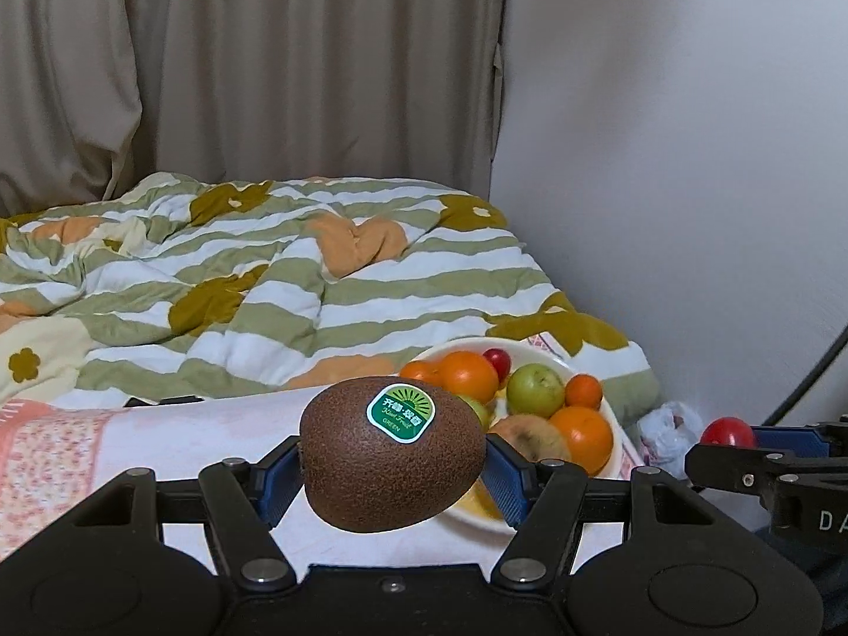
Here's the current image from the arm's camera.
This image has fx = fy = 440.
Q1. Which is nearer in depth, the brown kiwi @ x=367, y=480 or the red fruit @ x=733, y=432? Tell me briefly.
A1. Looks like the brown kiwi.

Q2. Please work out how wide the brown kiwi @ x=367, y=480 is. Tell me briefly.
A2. 0.057 m or so.

